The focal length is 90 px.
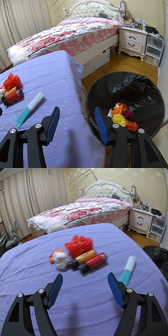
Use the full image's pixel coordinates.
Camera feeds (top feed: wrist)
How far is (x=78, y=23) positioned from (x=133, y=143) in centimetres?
186.2

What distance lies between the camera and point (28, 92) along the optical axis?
0.678 ft

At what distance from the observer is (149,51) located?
47.34 inches

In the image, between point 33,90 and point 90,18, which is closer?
point 33,90

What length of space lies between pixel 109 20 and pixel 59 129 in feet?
5.549

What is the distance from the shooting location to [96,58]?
45.80 inches

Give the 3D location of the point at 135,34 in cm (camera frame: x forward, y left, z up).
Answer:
(116.5, -88.8, 84.1)

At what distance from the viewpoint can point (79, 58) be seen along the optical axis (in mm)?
906

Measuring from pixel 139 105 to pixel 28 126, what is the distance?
1.236ft

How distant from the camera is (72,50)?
784 millimetres

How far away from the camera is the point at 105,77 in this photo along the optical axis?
0.329 m

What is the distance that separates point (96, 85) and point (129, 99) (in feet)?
0.526

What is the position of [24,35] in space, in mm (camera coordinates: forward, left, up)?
(1985, 1791, 1542)

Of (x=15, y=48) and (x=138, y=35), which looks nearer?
(x=15, y=48)

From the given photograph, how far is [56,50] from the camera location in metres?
0.654

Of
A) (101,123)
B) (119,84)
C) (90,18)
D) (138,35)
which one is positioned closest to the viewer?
(101,123)

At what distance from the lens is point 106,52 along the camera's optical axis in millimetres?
1281
